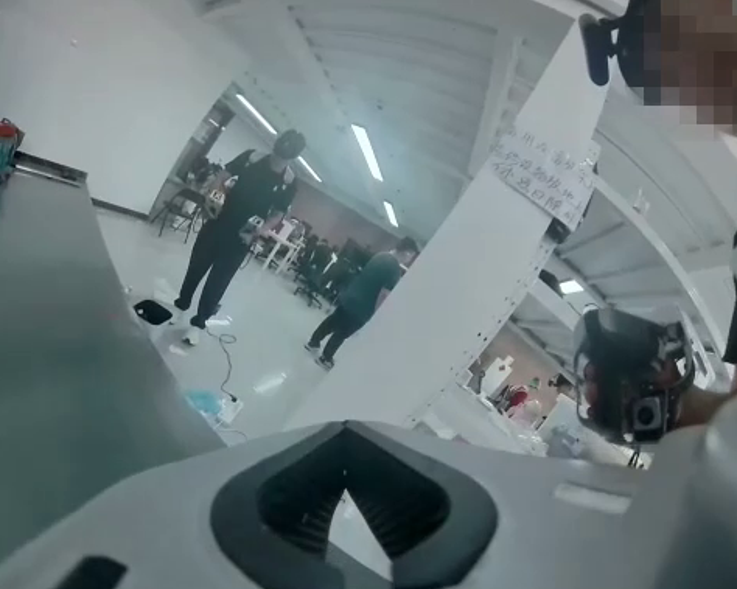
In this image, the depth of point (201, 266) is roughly 1.48 metres.
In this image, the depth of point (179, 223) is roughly 2.88 metres.
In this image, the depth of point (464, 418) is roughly 0.61 metres.
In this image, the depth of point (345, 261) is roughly 4.26 metres.
